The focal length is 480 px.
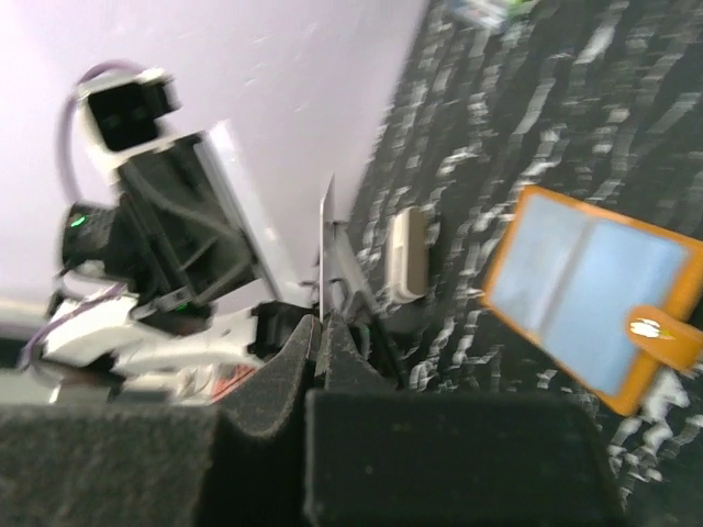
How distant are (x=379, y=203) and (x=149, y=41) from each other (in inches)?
15.36

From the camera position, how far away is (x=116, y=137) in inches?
12.05

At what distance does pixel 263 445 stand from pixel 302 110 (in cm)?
75.2

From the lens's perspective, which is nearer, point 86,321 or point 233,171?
point 233,171

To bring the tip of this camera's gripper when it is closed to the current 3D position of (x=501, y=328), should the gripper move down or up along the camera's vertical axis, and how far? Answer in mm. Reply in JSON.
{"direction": "down", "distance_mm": 34}

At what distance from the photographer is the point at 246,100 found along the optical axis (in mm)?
722

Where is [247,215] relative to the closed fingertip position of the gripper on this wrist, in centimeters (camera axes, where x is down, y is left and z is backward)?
(-4.5, 4.6, -10.4)

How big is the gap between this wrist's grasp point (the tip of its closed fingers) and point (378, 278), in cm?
49.3

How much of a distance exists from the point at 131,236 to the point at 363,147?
1.674ft

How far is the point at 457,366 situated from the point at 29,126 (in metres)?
0.675

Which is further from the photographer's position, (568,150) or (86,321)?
(86,321)

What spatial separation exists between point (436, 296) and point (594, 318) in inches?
8.22

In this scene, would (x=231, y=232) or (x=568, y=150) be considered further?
(x=568, y=150)

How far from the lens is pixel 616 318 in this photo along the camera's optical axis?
277 millimetres

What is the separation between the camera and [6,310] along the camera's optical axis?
0.784 metres

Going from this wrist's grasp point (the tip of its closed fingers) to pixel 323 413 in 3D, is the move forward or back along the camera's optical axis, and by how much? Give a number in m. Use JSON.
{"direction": "back", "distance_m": 0.112}

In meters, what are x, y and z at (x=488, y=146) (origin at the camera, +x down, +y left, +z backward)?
(-0.112, -0.130, -0.456)

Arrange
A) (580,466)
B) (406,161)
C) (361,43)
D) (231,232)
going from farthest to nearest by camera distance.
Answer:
(361,43)
(406,161)
(231,232)
(580,466)

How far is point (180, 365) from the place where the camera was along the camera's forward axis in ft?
1.913

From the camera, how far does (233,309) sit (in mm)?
572

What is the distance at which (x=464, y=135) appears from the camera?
1.653 ft

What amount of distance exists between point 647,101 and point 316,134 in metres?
0.541

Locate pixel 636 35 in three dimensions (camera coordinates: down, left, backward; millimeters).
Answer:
(-152, -190, -318)

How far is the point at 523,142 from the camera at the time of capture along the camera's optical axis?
1.339 ft

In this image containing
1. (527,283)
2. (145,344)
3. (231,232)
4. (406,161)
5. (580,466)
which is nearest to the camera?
(580,466)

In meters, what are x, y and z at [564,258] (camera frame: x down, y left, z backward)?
(-0.003, -0.145, -0.326)

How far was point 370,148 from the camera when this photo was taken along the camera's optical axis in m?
0.763
